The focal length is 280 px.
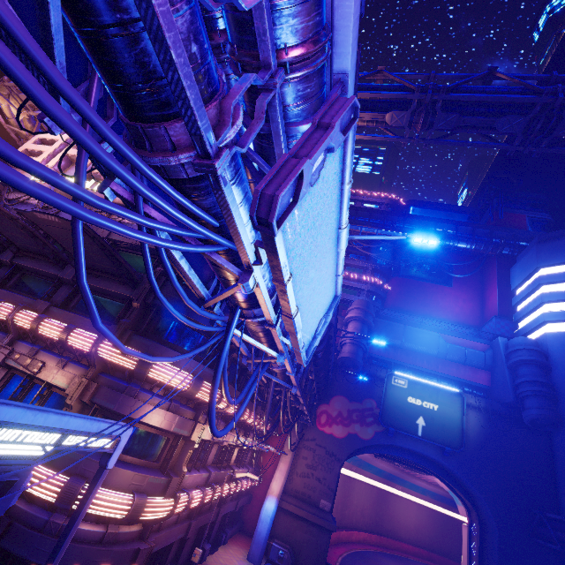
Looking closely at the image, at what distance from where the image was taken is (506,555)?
2269 cm

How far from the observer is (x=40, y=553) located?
936 cm

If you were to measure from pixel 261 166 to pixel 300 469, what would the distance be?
29.8 metres

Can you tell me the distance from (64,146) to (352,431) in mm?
34610

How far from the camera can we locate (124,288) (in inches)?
569

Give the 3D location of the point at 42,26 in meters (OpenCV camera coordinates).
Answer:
(-2.15, -2.29, 2.53)

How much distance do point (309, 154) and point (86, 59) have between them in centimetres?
358

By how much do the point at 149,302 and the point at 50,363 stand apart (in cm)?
490

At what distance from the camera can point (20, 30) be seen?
1989 millimetres

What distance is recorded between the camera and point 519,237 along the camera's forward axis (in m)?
43.8

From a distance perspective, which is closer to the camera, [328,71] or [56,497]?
[328,71]

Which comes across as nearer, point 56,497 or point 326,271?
point 326,271

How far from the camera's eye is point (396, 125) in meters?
14.7

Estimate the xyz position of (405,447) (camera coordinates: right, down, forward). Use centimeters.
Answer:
(1197, 1601, 2747)

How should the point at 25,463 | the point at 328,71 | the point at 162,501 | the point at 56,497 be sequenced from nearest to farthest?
1. the point at 25,463
2. the point at 328,71
3. the point at 56,497
4. the point at 162,501

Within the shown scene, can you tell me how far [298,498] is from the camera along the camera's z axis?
86.4 ft

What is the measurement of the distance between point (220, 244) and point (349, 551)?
47.7 m

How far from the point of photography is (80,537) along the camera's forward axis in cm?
1005

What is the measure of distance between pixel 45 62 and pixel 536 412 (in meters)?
34.6

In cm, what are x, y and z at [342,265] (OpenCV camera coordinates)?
(187, -54, 888)

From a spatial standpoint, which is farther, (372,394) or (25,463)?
(372,394)

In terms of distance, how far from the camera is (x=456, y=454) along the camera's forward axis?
26594 millimetres

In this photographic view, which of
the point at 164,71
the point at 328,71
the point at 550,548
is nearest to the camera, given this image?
the point at 164,71
